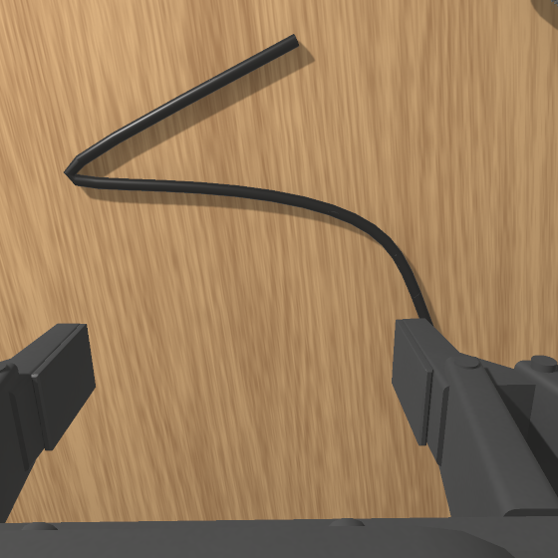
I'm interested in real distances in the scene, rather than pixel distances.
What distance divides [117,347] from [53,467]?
0.270ft

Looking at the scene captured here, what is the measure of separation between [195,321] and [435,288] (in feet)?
0.397

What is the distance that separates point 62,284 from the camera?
0.244 meters

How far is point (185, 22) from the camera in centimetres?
21.3

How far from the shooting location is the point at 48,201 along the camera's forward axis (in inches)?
9.19

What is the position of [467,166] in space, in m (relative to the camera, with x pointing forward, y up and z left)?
(0.229, 0.052, -0.088)

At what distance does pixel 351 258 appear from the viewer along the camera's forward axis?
24.1cm

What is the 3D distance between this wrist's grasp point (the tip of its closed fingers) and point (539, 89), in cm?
18.7

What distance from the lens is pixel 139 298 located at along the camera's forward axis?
246mm

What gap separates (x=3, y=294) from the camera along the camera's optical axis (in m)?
0.245

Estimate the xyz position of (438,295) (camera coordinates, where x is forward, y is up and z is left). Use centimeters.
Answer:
(24.5, -0.8, -7.9)

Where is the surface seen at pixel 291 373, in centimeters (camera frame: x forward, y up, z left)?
(25.7, -4.9, -0.6)

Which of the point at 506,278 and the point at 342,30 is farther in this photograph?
the point at 506,278

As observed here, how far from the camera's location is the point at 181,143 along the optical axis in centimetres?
22.7

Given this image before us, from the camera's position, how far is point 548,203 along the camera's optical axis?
0.766ft

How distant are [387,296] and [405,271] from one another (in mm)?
17

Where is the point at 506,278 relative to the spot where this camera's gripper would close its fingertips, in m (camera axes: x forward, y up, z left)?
(0.115, 0.020, -0.122)

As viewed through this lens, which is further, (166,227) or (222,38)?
(166,227)

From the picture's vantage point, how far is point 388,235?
0.779ft

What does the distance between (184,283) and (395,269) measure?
0.340 feet

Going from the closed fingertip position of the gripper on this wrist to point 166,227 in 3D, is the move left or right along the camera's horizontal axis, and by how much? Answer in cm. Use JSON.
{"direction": "left", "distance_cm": 4.4}

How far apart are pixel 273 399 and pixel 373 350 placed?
2.29 inches

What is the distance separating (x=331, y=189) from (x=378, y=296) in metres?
0.058
